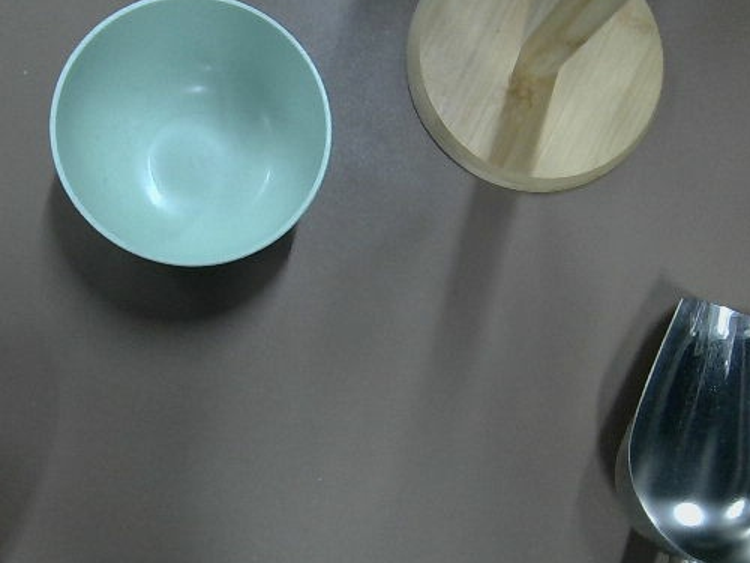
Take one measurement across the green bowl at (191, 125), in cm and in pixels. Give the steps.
Actual span ≈ 13.4 cm
Opposite edges: (51, 129), (330, 129)
Span in pixels = 330 − 51 = 279 px
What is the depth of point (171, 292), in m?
0.382
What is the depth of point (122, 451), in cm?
37.2
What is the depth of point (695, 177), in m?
0.407
